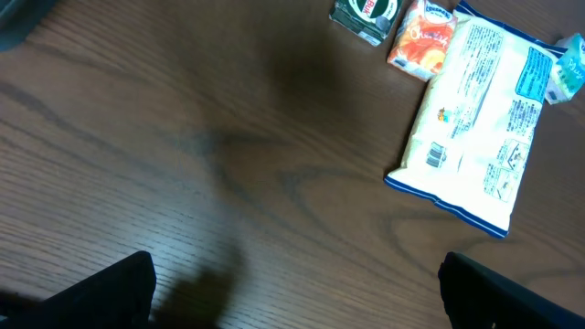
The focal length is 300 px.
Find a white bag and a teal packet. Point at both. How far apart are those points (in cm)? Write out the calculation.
White bag: pixel (460, 170), depth ≈ 29.3 cm
Teal packet: pixel (568, 74), depth ≈ 34.4 cm
Gap across the image ≈ 19.1 cm
Depth gap = 34.4 - 29.3 = 5.1 cm
Total distance = √(gap across the image² + depth gap²) = √(19.1² + 5.1²) = 19.8 cm
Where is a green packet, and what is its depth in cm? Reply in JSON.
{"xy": [366, 16], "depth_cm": 29.0}
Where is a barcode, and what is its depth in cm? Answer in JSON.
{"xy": [435, 155], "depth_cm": 29.5}
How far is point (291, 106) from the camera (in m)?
0.29
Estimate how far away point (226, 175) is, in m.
0.27
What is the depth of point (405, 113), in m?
0.33
